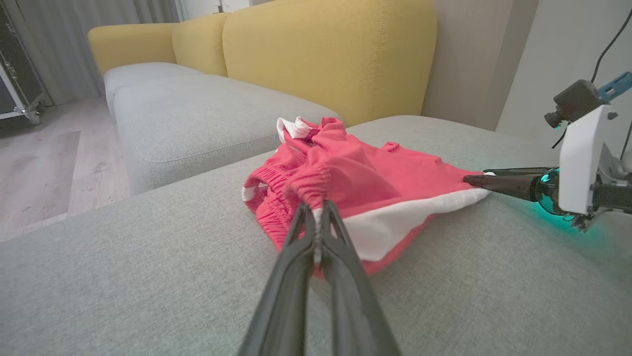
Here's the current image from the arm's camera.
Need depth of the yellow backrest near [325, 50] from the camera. Looks like 0.757 metres.
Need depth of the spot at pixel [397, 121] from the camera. Looks like 0.551 metres.
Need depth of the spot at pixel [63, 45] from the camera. Looks like 2.174 metres.
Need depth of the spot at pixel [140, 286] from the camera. Looks like 0.174 metres.
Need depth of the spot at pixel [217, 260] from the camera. Looks like 0.193 metres.
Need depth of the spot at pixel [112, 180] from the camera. Looks like 1.042 metres.
